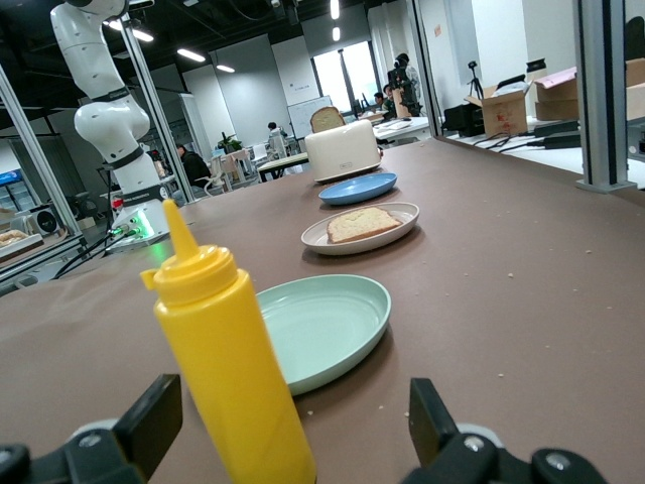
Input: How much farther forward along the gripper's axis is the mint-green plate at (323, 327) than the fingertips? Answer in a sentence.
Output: The remaining forward travel before the fingers are even with the mint-green plate at (323, 327) is 22.4 cm.
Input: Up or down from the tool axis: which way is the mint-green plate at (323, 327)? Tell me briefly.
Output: It's down in the gripper's frame.
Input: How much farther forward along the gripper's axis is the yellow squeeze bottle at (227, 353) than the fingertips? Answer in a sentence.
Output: The remaining forward travel before the fingers are even with the yellow squeeze bottle at (227, 353) is 1.8 cm.
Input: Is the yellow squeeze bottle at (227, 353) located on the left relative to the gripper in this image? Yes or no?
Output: yes
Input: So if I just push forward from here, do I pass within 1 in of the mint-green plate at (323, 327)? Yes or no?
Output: no
